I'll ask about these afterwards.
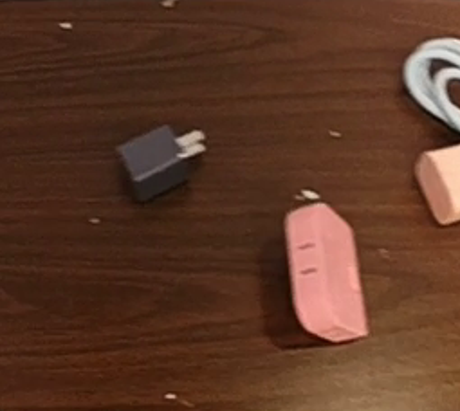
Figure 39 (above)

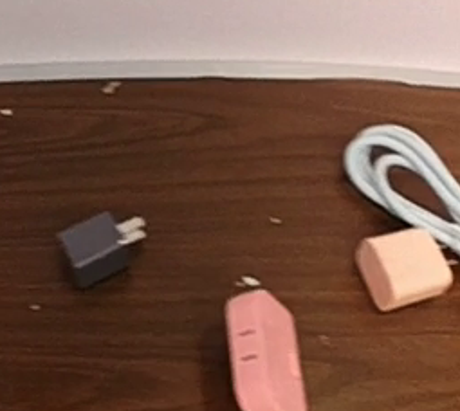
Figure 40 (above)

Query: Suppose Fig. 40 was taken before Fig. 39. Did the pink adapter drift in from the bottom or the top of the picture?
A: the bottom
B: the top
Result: A
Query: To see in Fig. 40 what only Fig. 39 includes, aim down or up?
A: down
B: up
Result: A
